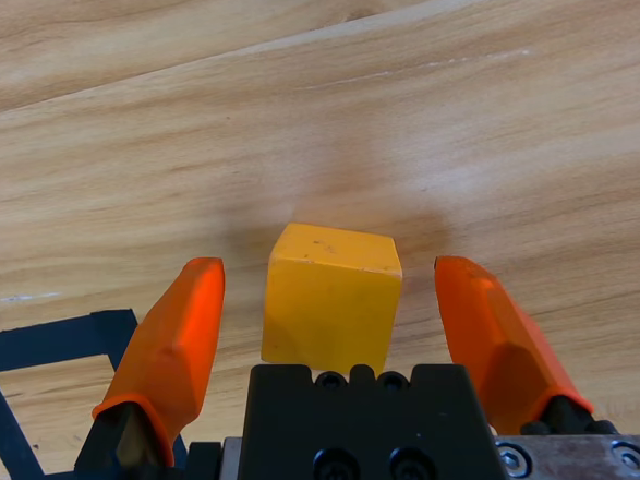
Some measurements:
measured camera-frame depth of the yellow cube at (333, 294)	121 millimetres
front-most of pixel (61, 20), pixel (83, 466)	pixel (83, 466)
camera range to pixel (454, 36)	141 millimetres
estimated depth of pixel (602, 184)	152 millimetres
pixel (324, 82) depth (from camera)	148 millimetres
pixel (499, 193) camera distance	155 millimetres
